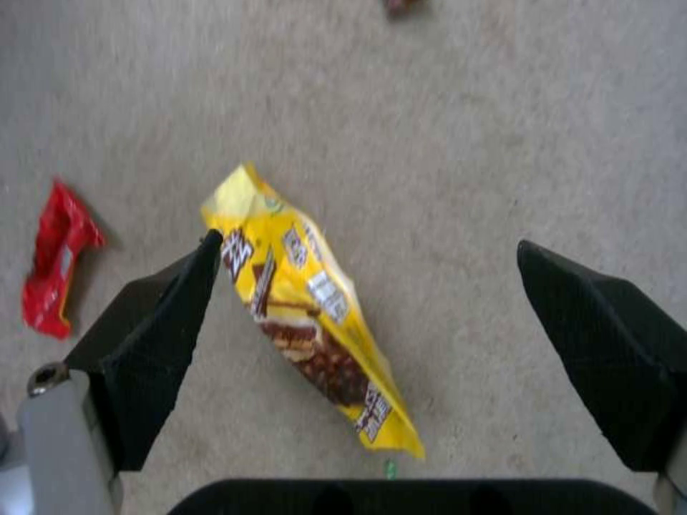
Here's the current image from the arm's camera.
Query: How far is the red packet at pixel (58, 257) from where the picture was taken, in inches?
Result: 8.0 inches
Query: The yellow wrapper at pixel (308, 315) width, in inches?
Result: 2.5 inches
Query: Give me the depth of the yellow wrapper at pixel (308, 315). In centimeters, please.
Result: 23.7 centimeters
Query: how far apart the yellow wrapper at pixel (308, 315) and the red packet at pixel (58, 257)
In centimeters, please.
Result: 15.1 centimeters
